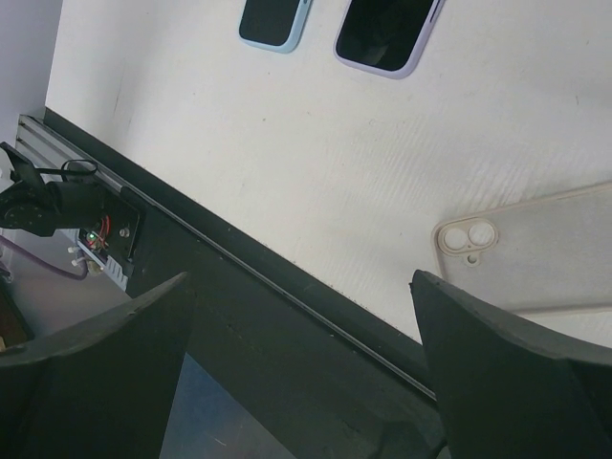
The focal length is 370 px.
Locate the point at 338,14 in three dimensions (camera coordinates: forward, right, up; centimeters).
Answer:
(32.2, 2.8, 19.1)

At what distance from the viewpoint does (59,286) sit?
60.9 cm

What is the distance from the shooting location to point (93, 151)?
0.550m

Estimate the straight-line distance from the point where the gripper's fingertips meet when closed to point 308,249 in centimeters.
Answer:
19.7

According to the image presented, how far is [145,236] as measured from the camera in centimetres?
47.4

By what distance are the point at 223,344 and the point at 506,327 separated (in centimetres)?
35.7

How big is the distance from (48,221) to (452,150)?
18.22 inches

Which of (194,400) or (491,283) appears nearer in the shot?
(491,283)

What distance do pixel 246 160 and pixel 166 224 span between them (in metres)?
0.143

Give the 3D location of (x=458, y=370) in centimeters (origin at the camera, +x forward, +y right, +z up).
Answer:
(10.5, 4.3, -3.8)

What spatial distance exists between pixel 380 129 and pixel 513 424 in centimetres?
26.1

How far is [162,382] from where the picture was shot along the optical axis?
0.371 feet

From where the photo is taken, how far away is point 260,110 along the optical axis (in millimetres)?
372

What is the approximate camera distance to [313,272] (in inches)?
13.55

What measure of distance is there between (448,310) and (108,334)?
92 mm

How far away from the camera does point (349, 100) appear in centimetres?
31.9

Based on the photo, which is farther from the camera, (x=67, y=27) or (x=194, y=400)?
(x=67, y=27)

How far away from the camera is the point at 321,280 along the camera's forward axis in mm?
339

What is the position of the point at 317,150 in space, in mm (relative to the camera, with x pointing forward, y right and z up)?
(338, 10, 76)

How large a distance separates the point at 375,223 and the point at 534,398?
244 mm

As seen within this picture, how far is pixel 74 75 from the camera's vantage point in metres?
0.572

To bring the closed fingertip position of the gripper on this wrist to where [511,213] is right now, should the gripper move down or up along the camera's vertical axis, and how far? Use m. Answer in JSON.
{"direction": "up", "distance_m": 0.032}

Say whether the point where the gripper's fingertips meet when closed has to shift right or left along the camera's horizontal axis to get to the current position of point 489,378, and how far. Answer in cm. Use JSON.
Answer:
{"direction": "right", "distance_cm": 4.4}

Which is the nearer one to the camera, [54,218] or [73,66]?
[54,218]

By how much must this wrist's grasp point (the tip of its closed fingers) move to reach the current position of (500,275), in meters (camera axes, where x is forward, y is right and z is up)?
(0.109, 0.136, -0.011)

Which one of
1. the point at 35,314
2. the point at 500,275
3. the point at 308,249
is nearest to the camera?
the point at 500,275

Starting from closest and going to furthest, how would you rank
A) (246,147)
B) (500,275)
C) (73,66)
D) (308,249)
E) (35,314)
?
(500,275) → (308,249) → (246,147) → (73,66) → (35,314)
